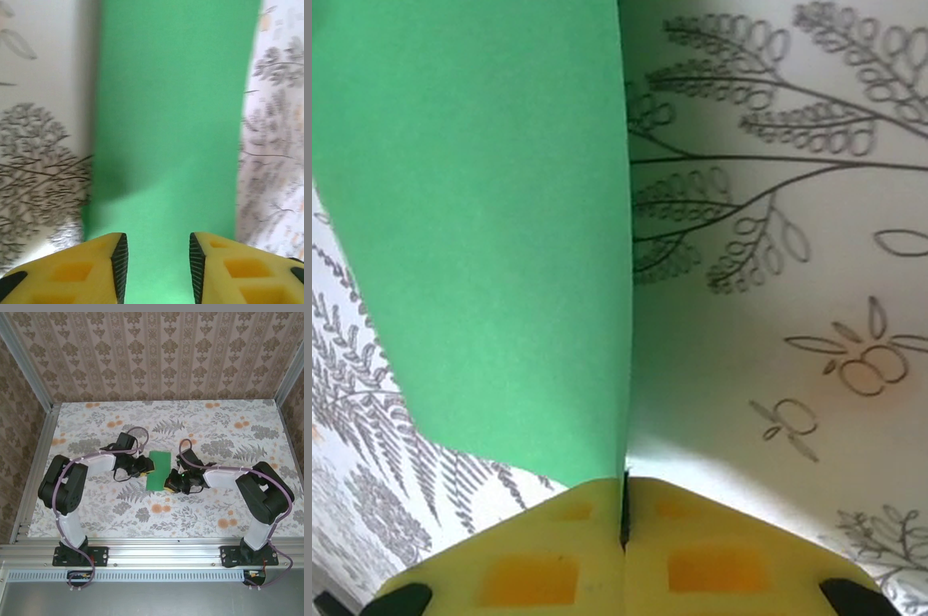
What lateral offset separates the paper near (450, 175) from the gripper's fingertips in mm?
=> Probably 29 mm to the left.
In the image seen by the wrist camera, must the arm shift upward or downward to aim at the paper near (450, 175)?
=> Go up to aim at the paper near (450, 175).
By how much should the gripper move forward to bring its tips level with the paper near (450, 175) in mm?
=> 34 mm forward.
